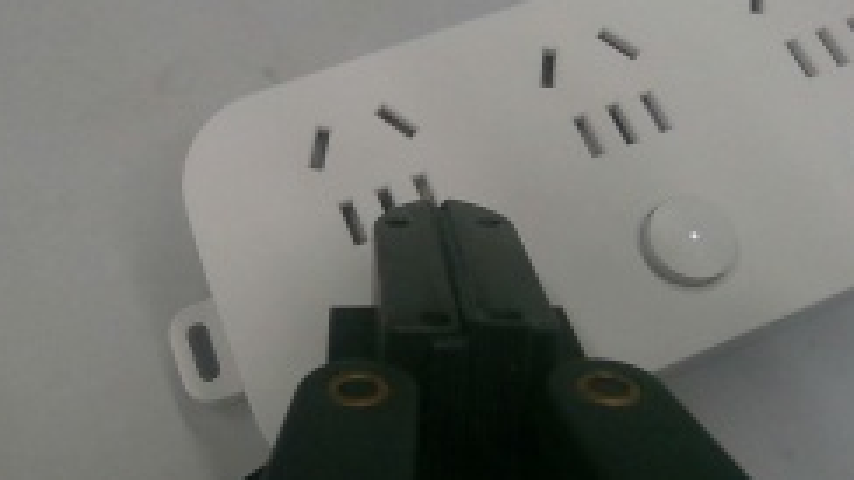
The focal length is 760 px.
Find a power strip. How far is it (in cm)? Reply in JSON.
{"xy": [757, 120], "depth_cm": 12.8}
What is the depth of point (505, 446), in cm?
7.7
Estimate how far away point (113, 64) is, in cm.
16.7
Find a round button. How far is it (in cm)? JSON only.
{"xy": [687, 240], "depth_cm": 11.9}
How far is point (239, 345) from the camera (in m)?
0.114
